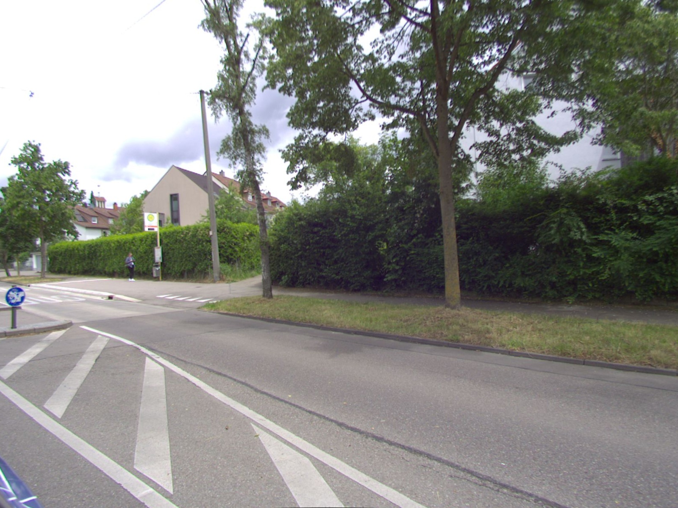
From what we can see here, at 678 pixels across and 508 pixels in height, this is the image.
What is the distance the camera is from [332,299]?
48.1 feet

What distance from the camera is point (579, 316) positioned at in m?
9.27

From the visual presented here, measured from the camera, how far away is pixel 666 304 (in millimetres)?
9308

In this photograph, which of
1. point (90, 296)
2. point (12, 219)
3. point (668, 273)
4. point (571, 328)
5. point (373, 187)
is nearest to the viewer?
point (571, 328)

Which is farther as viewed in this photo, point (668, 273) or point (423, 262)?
point (423, 262)

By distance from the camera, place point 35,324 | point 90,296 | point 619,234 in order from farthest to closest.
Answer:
point 90,296 > point 35,324 > point 619,234

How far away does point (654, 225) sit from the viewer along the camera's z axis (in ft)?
30.3

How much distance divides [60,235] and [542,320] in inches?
1358

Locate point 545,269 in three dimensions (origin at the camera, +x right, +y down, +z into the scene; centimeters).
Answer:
(514, 38, 1064)

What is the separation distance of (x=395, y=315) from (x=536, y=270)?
3.90 metres

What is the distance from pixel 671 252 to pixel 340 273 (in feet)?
29.9

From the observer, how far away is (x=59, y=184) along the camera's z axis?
3079 cm

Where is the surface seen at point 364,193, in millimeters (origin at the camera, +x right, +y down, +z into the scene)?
(826, -1930, 13803)

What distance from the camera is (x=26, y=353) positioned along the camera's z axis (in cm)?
807

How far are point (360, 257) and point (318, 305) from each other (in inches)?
96.9

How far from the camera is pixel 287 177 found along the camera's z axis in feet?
34.8

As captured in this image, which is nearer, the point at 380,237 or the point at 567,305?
the point at 567,305

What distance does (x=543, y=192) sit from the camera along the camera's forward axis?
429 inches

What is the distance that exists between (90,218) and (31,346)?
80307 millimetres

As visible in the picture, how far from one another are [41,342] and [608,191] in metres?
13.6

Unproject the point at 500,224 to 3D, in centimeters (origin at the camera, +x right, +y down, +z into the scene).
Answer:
(438, -79, 1156)

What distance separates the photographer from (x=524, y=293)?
439 inches
